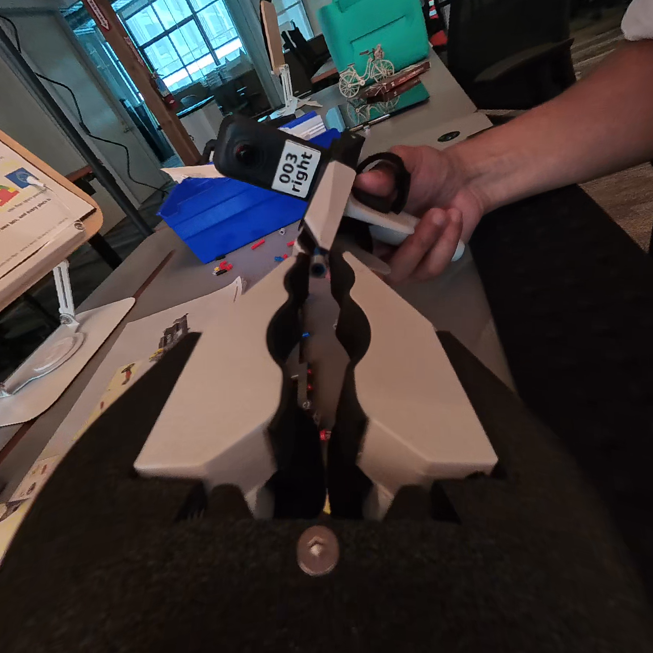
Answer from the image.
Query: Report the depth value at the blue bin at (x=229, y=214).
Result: 0.518 meters.
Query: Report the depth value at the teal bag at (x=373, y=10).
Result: 1.059 meters.
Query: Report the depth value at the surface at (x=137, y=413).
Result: 0.075 meters.
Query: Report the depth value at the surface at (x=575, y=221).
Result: 0.275 meters.
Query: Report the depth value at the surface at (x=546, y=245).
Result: 0.269 meters.
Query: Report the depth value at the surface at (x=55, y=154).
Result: 4.000 meters.
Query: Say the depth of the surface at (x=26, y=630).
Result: 0.048 meters.
